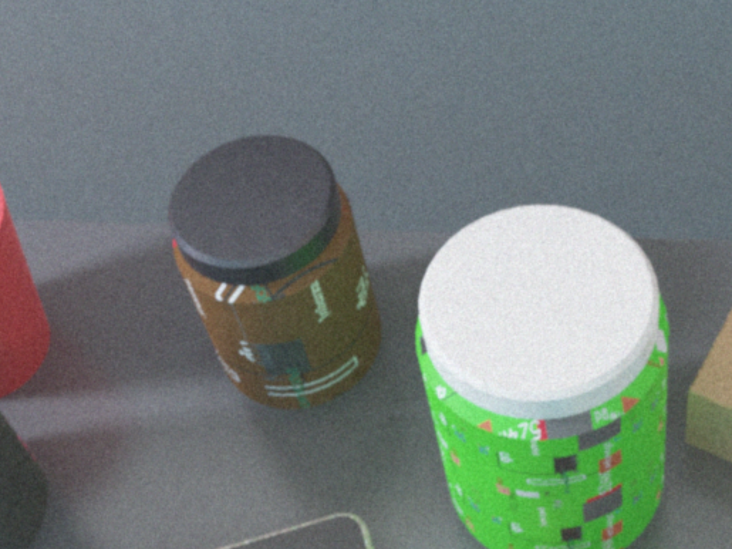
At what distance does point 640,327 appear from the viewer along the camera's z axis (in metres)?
0.403

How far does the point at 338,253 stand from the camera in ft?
1.610

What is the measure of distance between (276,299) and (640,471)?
5.65 inches

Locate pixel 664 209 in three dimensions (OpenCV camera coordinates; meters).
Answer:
(0.201, -0.043, 0.879)

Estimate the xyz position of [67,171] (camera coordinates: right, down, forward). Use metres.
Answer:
(-0.216, -0.075, 0.951)

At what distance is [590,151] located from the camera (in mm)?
843

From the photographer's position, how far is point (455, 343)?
16.18 inches

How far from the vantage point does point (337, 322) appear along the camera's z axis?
0.511m

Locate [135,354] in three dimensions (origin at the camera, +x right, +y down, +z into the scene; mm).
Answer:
(-101, 35, 582)

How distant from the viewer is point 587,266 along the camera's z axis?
0.420 m

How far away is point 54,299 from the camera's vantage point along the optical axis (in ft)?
1.995

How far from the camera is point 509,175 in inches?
34.48

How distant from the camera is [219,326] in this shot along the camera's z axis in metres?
0.508
